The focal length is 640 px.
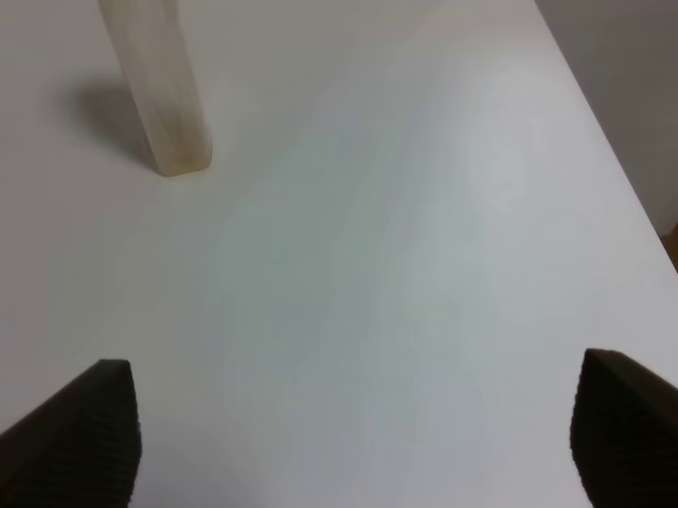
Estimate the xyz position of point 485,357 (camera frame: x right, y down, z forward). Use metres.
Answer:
(0.079, 0.056, 0.354)

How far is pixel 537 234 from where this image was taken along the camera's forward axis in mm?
409

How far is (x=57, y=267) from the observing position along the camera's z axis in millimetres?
370

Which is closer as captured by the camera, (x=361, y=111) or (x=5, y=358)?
(x=5, y=358)

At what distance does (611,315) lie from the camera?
14.69 inches

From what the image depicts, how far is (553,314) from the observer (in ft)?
1.22

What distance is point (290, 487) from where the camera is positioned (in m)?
0.30

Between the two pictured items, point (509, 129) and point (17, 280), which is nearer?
point (17, 280)

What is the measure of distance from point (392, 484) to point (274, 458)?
0.06 metres

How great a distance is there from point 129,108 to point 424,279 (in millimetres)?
242

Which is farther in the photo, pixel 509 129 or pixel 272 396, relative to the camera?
pixel 509 129

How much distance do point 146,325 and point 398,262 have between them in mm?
149

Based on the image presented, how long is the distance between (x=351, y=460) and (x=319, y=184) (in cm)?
18.5

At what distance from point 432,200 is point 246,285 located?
136 millimetres

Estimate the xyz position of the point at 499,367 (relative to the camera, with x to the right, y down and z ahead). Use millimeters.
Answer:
(85, 61, 350)

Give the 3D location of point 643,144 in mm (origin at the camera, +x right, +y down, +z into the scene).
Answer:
(406, -149, 876)

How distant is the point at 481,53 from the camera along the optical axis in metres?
0.53

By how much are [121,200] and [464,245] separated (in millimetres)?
215

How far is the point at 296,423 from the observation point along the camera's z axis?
323 mm

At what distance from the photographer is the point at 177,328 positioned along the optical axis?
13.83 inches

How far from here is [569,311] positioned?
14.74 inches
